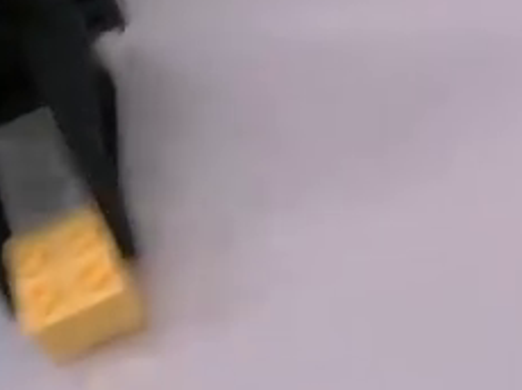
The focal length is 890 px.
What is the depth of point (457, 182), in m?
0.311
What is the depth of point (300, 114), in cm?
33.7
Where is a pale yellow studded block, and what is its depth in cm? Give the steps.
Position in the image: (73, 284)
Opposite edges: (44, 228), (97, 346)
Size in pixels = √((97 − 44)² + (346 − 228)²) = 129 px
Real size ≈ 4.1 cm
Depth = focal length × real size / size in pixels = 890 × 4.1 / 129 = 28.3 cm
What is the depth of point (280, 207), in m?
0.314
